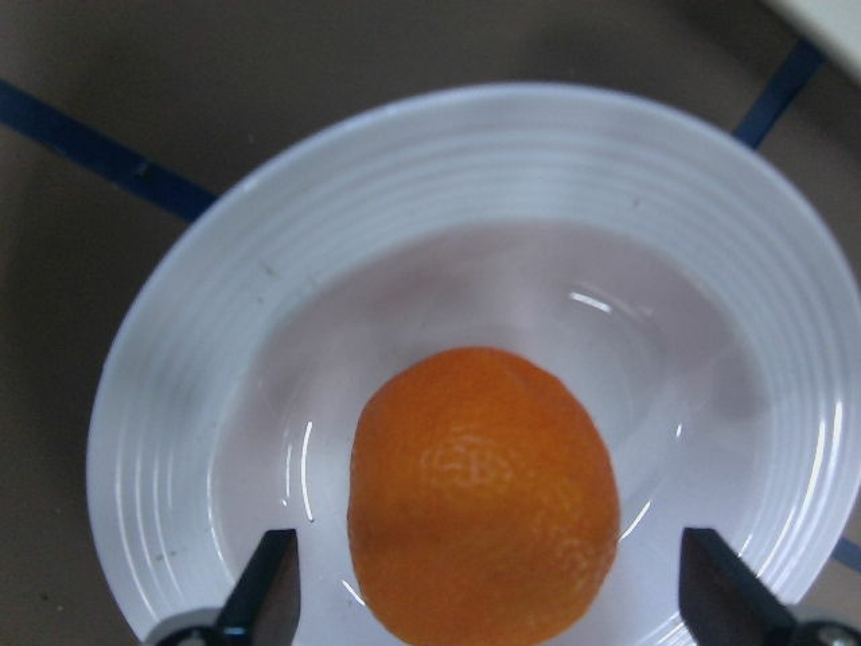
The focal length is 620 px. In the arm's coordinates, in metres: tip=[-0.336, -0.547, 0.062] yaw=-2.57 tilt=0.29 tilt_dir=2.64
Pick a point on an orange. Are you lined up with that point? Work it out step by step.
Orange: at (482, 517)
Going straight down, the gripper lands at: (482, 548)
Offset right in the picture ≈ 0.000 m
Offset up in the picture ≈ 0.009 m
Picture right, in the arm's axes = (cos(yaw), sin(yaw)) = (cos(-2.57), sin(-2.57)) = (-0.841, -0.541)
Picture up, in the arm's axes = (-sin(yaw), cos(yaw)) = (0.541, -0.841)
Move = offset right · picture right + offset up · picture up = 0.000 · (-0.841, -0.541) + 0.009 · (0.541, -0.841) = (0.005, -0.008) m
Target = tip + move = (-0.336, -0.547) + (0.005, -0.008) = (-0.331, -0.555) m
Length of the move = √(0.005² + (-0.008)²) = 0.009 m
Lined up (within 0.02 m)? 0.009 < 0.02, so yes
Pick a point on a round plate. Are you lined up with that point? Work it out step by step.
Round plate: at (584, 229)
Going straight down, the gripper lands at: (482, 548)
Offset right in the picture ≈ 0.038 m
Offset up in the picture ≈ 0.073 m
Picture right, in the arm's axes = (cos(yaw), sin(yaw)) = (cos(-2.57), sin(-2.57)) = (-0.841, -0.541)
Picture up, in the arm's axes = (-sin(yaw), cos(yaw)) = (0.541, -0.841)
Move = offset right · picture right + offset up · picture up = 0.038 · (-0.841, -0.541) + 0.073 · (0.541, -0.841) = (0.008, -0.082) m
Target = tip + move = (-0.336, -0.547) + (0.008, -0.082) = (-0.328, -0.629) m
Length of the move = √(0.008² + (-0.082)²) = 0.082 m
Lined up (within 0.02 m)? 0.082 ≥ 0.02, so no
